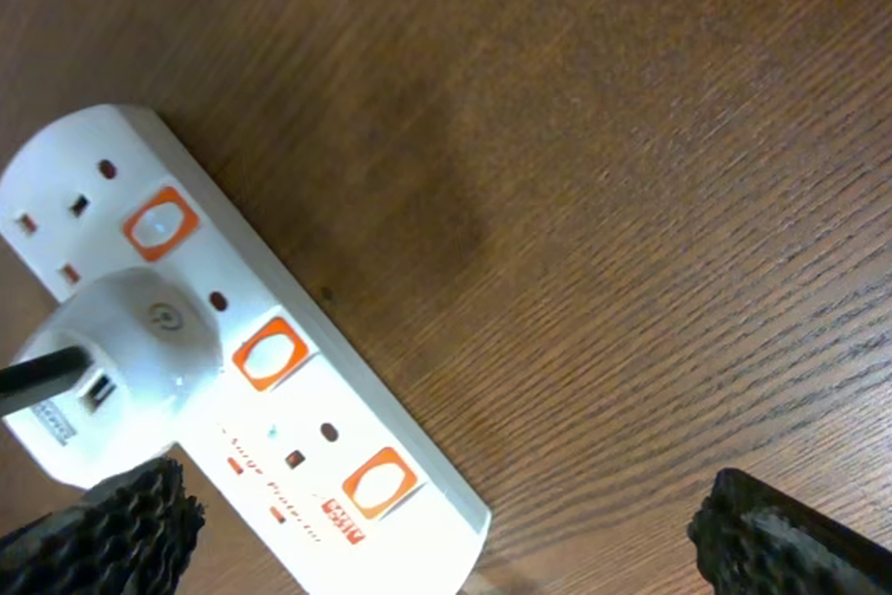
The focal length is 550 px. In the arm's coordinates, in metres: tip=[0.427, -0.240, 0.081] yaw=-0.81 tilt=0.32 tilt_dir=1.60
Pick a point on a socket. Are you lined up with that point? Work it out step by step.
Socket: pixel (279, 368)
Going straight down, the gripper lands at: (518, 337)
Offset right in the picture ≈ -0.076 m
Offset up in the picture ≈ -0.010 m
Picture right, in the arm's axes = (cos(yaw), sin(yaw)) = (cos(-0.81), sin(-0.81)) = (0.689, -0.724)
Picture up, in the arm's axes = (-sin(yaw), cos(yaw)) = (0.724, 0.689)
Move = offset right * picture right + offset up * picture up = -0.076 * (0.689, -0.724) + (-0.010) * (0.724, 0.689) = (-0.060, 0.048) m
Goal = tip + move = (0.427, -0.240) + (-0.060, 0.048) = (0.367, -0.192) m
Distance to move = sqrt((-0.060)^2 + 0.048^2) = 0.077 m
Lined up (within 0.02 m)? 0.077 >= 0.02, so no
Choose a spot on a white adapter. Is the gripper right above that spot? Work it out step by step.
White adapter: pixel (111, 368)
Going straight down, the gripper lands at: (518, 337)
Offset right in the picture ≈ -0.107 m
Offset up in the picture ≈ -0.001 m
Picture right, in the arm's axes = (cos(yaw), sin(yaw)) = (cos(-0.81), sin(-0.81)) = (0.689, -0.724)
Picture up, in the arm's axes = (-sin(yaw), cos(yaw)) = (0.724, 0.689)
Move = offset right * picture right + offset up * picture up = -0.107 * (0.689, -0.724) + (-0.001) * (0.724, 0.689) = (-0.074, 0.077) m
Goal = tip + move = (0.427, -0.240) + (-0.074, 0.077) = (0.353, -0.163) m
Distance to move = sqrt((-0.074)^2 + 0.077^2) = 0.107 m
Lined up (within 0.02 m)? 0.107 >= 0.02, so no
